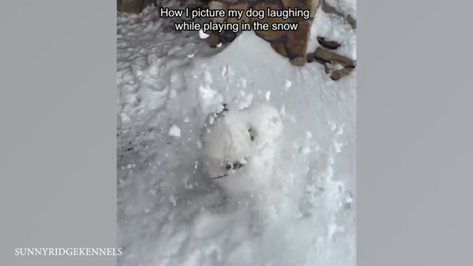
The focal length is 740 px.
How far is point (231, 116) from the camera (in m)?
3.875
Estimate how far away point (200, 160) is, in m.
3.860
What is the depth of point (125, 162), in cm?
385.8
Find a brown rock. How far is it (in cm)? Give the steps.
Location: (333, 57)
Opposite edges: (314, 52), (356, 65)
Size in the image = √((356 − 314)² + (65 − 52)²) = 44 px
Actual size ≈ 23.0 cm
Depth = focal length × actual size ÷ size in the image = 740 × 23.0 ÷ 44 = 386.8 cm
